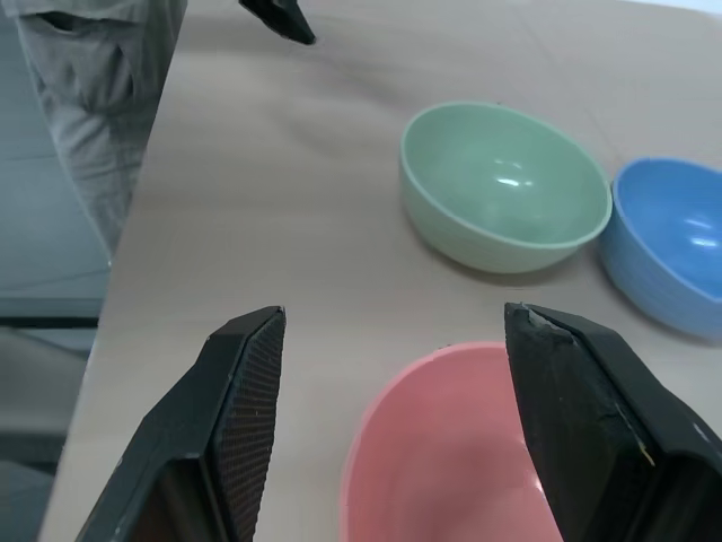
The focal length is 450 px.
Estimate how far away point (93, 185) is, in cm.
79.5
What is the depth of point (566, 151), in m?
0.300
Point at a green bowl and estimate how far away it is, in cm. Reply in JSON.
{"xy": [504, 186], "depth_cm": 32.6}
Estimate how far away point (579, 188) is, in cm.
28.7
